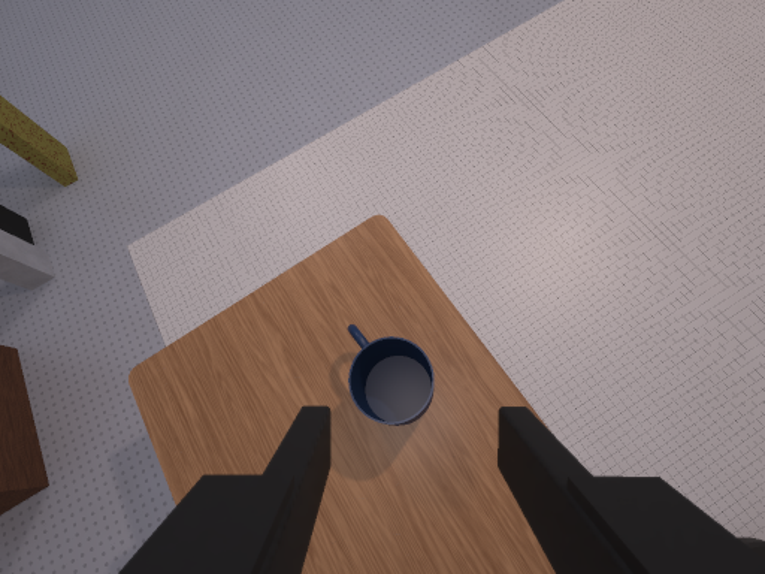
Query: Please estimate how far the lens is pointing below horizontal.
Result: About 69 degrees
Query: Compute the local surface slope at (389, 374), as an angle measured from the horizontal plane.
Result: About 0 degrees
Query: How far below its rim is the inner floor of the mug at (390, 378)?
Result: About 8.2cm
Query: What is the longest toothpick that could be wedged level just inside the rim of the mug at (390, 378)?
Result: About 7.7cm
